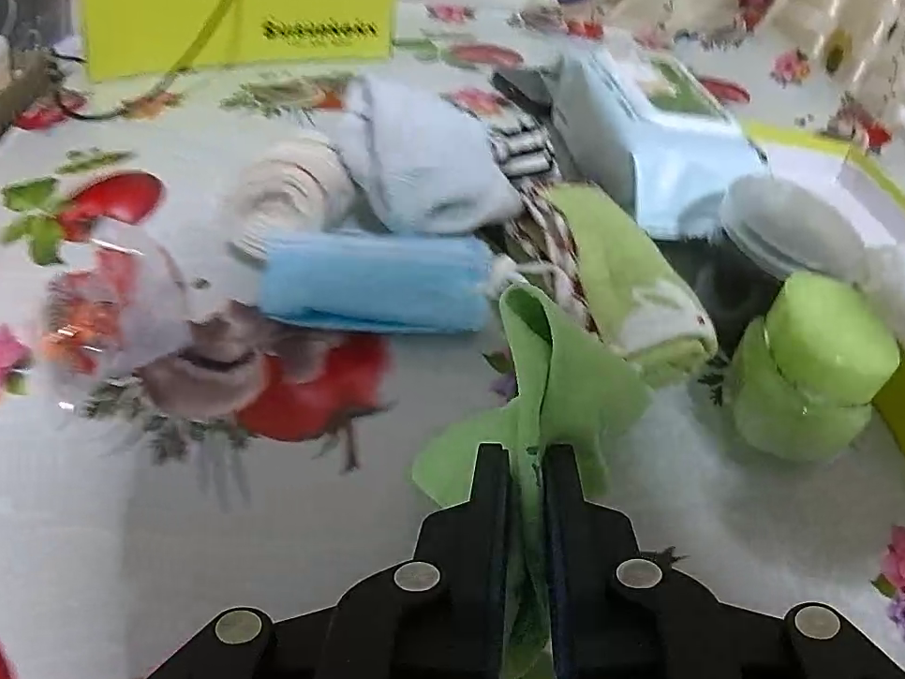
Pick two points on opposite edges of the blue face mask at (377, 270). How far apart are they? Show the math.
Real span ~ 3.6 cm
Edges: (374, 333), (379, 235)
Span in the image = sqrt((379 - 374)**2 + (333 - 235)**2) = 98 px
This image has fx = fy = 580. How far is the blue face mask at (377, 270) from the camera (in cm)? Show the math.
Distance = focal length * real span / span in the image = 580 * 3.6 / 98 = 21.3 cm
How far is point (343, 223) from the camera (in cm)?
22.4
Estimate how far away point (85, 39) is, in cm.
33.3
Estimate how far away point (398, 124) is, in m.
0.21
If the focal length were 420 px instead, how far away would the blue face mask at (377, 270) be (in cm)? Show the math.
Distance = focal length * real span / span in the image = 420 * 3.6 / 98 = 15.4 cm
